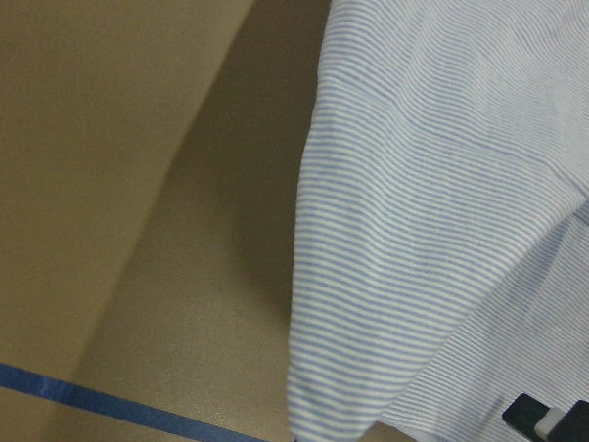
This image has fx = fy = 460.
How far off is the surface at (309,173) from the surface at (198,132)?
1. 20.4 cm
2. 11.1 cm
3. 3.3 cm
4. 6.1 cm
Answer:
4
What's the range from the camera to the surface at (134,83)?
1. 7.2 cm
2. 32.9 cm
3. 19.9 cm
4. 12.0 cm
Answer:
3
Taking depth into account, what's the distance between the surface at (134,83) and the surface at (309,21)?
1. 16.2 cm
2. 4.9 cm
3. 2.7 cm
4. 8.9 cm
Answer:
4
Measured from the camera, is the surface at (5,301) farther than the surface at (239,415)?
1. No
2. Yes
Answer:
1
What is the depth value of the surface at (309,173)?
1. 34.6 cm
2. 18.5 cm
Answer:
2
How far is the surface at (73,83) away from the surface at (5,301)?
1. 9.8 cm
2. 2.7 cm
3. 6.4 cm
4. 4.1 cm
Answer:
1
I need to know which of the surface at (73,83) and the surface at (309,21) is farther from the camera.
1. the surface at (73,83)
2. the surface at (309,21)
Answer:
2
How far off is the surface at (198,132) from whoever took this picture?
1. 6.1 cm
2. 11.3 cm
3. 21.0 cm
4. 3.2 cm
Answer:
3
